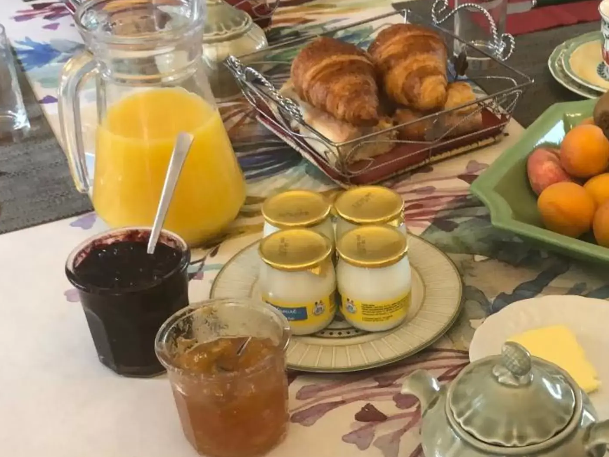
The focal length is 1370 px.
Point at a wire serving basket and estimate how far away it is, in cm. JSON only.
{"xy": [387, 137], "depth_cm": 125.1}
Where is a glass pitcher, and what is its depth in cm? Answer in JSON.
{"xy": [149, 111], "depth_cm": 114.2}
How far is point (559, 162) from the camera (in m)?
1.19
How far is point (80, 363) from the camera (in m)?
1.08
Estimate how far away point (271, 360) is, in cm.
97.8
